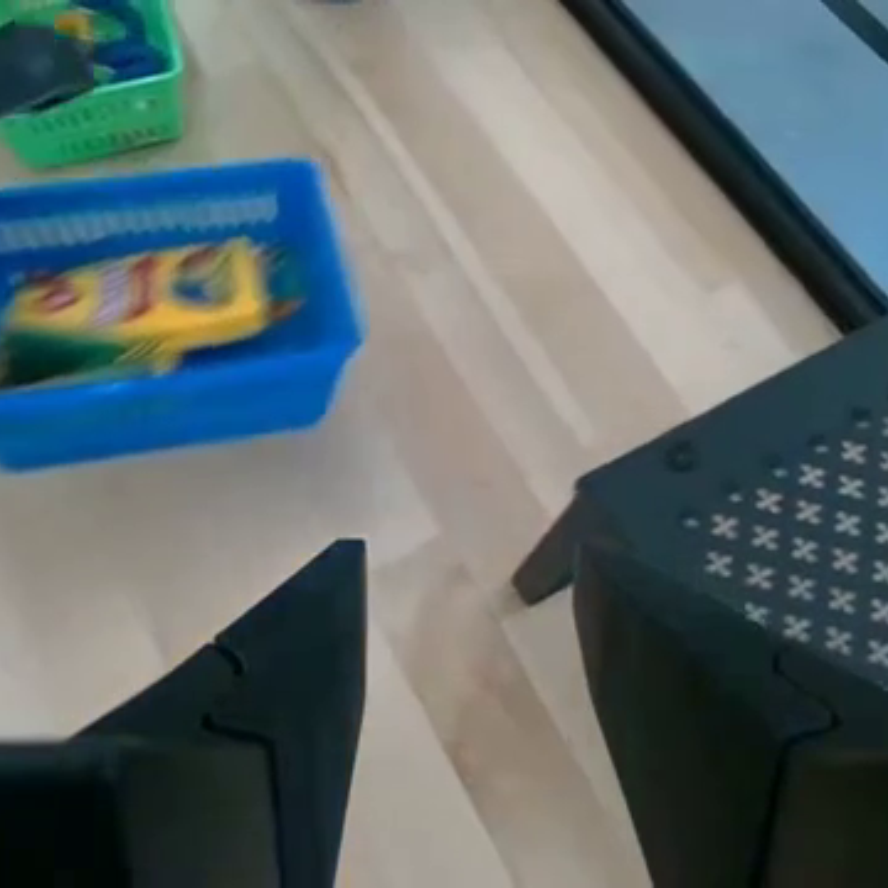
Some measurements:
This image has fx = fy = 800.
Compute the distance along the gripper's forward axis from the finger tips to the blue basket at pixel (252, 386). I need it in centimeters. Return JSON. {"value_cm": 18.6}
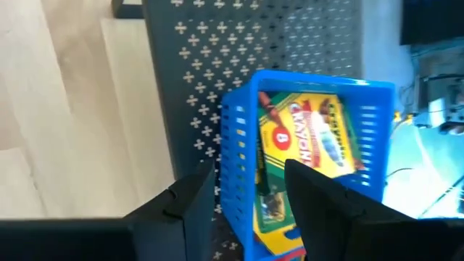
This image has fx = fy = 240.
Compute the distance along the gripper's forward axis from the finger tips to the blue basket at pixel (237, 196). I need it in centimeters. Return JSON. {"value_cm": 3.5}
